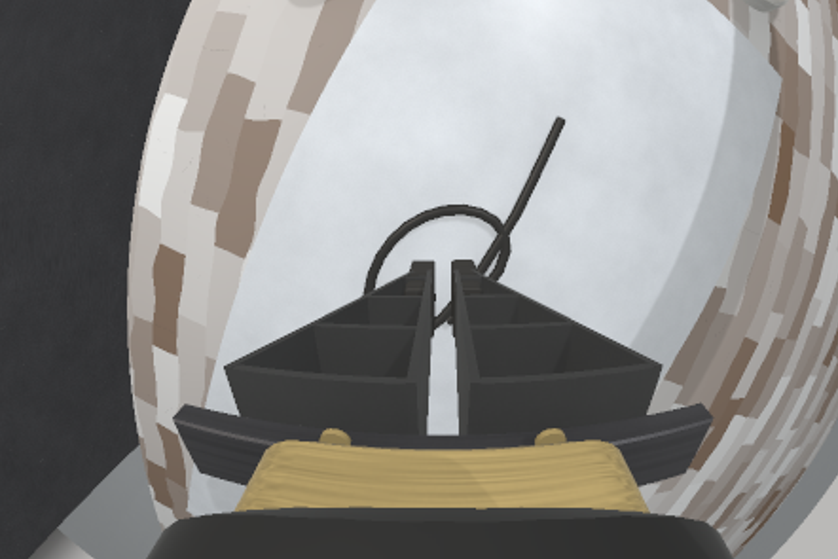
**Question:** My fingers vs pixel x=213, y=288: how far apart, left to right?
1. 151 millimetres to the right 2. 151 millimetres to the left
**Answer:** 2

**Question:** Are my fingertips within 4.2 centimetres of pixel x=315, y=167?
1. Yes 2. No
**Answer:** 2

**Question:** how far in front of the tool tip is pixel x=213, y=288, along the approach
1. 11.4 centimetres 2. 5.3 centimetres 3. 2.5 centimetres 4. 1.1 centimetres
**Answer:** 2

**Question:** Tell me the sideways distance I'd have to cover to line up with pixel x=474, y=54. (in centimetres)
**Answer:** 1.8 centimetres to the right

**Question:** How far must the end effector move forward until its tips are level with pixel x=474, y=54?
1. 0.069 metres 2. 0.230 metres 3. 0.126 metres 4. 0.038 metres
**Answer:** 1

